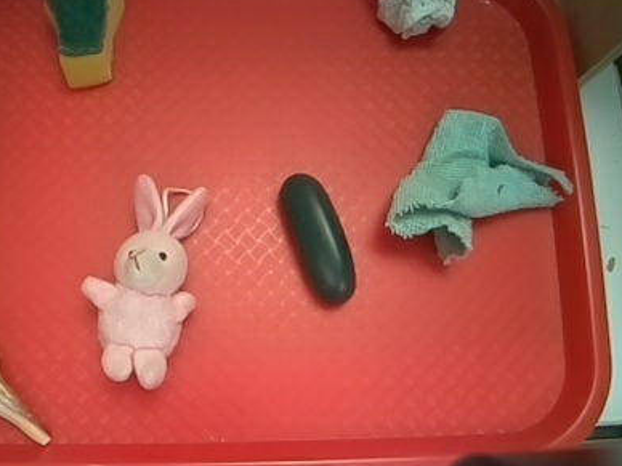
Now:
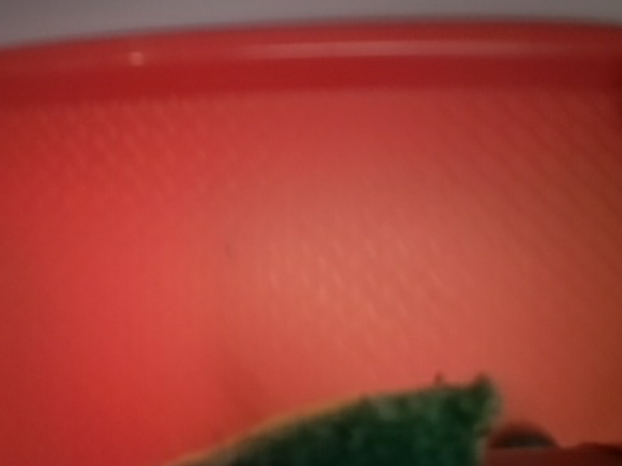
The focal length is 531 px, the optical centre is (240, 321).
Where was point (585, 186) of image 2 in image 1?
[340, 42]
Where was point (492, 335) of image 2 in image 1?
[283, 128]
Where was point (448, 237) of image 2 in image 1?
[253, 71]
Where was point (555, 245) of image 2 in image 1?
[321, 76]
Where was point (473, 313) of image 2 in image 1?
[270, 115]
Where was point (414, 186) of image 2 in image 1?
[232, 41]
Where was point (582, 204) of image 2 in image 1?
[338, 52]
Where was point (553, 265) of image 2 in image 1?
[320, 87]
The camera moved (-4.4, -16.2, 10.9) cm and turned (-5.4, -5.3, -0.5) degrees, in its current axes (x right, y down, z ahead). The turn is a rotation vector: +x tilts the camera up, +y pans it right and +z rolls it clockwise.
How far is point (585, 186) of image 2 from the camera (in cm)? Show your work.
Same point in image 1: (340, 42)
Lens distortion: too large to triangulate
Estimated depth ≈ 21.1 cm
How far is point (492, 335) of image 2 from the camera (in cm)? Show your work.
Same point in image 1: (283, 128)
Lens distortion: small
With the camera's turn undone = (283, 128) rotated by (5.4, 5.3, 0.5) degrees = (338, 67)
Disparity in y = 67 − 335 = -268 px
Pixels from centre = 67 − 321 = -254 px
Depth = (focal length × move down − pixels from centre × move ahead) / disparity = (531 × (-16.2) − (-254) × 10.9) / (-268) = (-8602.2 − (-2768.6)) / (-268) = -5833.6 / (-268) = 21.8 cm
